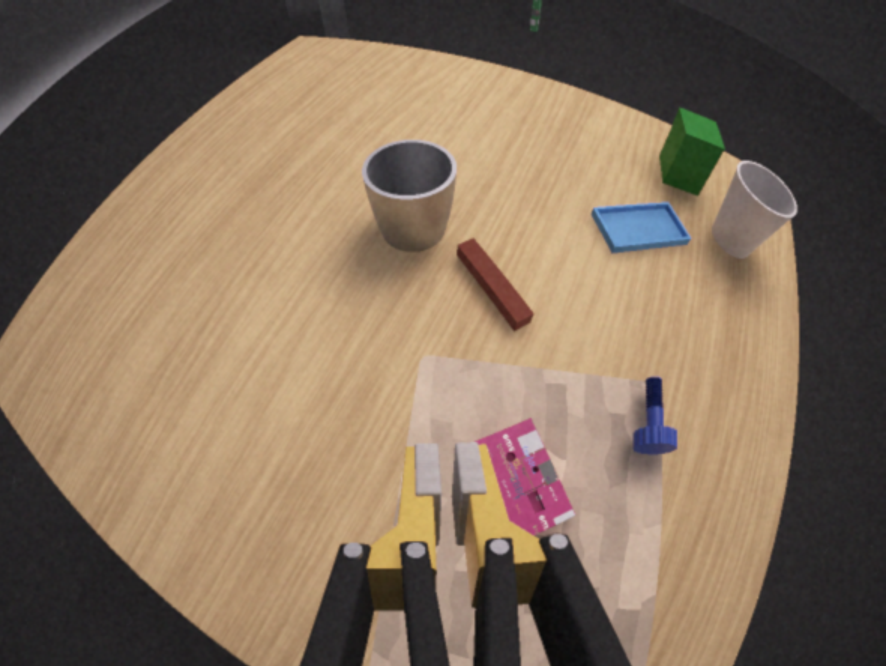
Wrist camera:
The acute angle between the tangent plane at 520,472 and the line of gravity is 90 degrees.
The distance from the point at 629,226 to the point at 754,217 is 6 inches.
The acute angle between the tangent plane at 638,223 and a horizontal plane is 0 degrees.
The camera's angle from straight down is 28 degrees.
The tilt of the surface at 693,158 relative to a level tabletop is 90 degrees.
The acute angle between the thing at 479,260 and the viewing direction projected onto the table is 32 degrees.
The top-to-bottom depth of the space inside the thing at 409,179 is 3 inches.
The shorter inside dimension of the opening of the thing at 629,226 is 2 inches.
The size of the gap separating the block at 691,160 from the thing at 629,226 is 2 inches.
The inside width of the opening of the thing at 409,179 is 3 inches.
